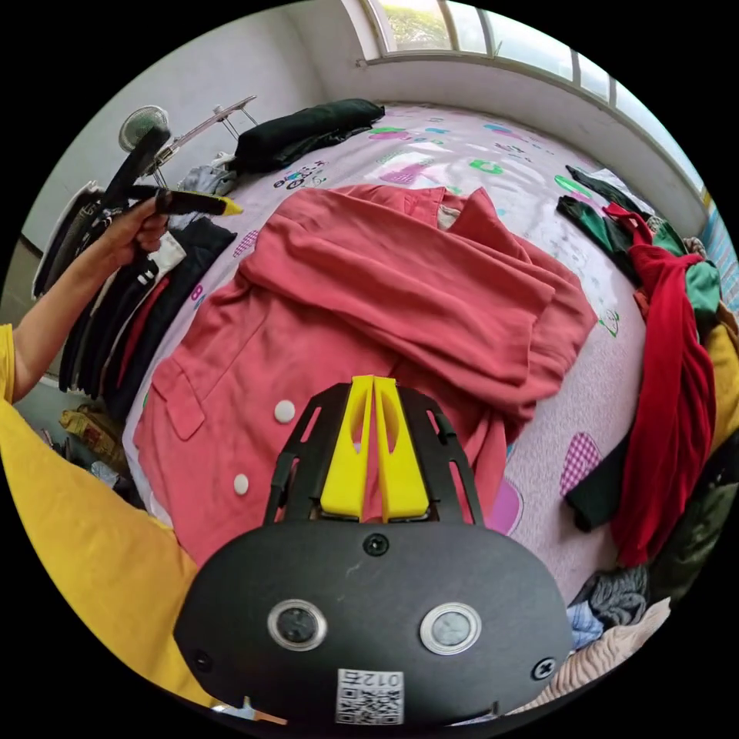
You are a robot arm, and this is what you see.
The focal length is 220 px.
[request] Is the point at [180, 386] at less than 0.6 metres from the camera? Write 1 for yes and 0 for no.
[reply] 1
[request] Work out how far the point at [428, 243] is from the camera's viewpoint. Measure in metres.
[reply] 0.263 metres
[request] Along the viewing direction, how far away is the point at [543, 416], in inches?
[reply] 8.3 inches
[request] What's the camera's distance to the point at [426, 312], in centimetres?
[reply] 23.0 centimetres
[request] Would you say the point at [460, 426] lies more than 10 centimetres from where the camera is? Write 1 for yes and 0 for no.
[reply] 1
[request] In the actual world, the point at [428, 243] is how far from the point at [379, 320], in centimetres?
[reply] 14.3 centimetres
